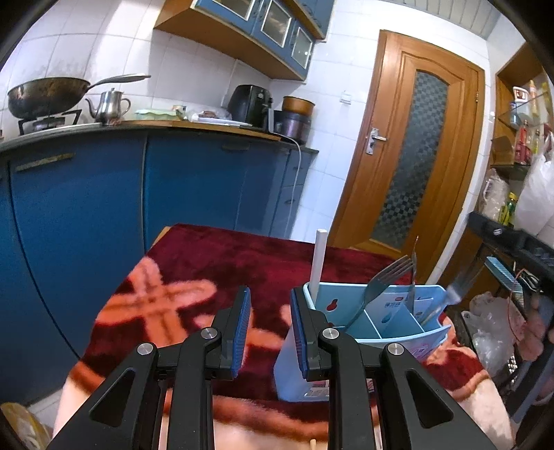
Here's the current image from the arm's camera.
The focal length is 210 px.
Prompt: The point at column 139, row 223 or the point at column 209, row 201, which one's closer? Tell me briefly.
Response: The point at column 139, row 223, by the look of it.

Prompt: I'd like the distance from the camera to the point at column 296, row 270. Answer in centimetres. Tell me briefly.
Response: Around 36.3 cm.

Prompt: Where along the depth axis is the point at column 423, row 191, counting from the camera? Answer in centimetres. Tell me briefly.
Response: 112.9 cm or so.

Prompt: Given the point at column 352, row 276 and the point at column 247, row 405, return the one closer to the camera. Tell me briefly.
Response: The point at column 247, row 405, it seems.

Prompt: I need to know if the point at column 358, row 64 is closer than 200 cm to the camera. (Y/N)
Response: Y

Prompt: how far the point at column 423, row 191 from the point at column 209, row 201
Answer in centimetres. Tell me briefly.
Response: That's roughly 129.5 cm.

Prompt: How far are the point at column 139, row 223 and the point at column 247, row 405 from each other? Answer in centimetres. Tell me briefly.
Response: I get 56.2 cm.

